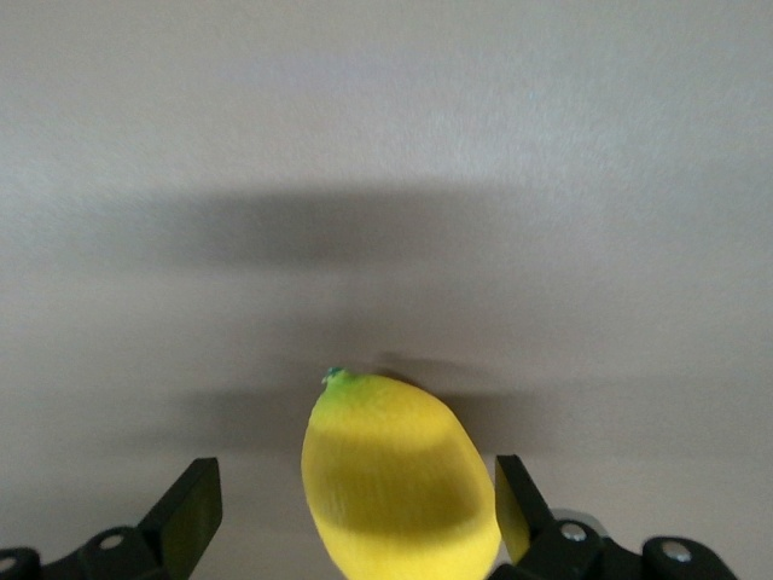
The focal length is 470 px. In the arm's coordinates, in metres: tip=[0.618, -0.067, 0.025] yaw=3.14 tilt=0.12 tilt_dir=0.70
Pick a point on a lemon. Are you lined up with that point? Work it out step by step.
Lemon: at (399, 488)
Going straight down, the gripper lands at: (358, 462)
Offset right in the picture ≈ 0.015 m
Offset up in the picture ≈ 0.000 m
Picture right, in the arm's axes = (cos(yaw), sin(yaw)) = (cos(3.14), sin(3.14)) = (-1.000, 0.002)
Picture up, in the arm's axes = (-sin(yaw), cos(yaw)) = (-0.002, -1.000)
Move = offset right · picture right + offset up · picture up = 0.015 · (-1.000, 0.002) + 0.000 · (-0.002, -1.000) = (-0.015, 0.000) m
Goal = tip + move = (0.618, -0.067) + (-0.015, 0.000) = (0.603, -0.067) m
Distance to move = √((-0.015)² + 0.000²) = 0.015 m
Lined up (within 0.02 m)? 0.015 < 0.02, so yes
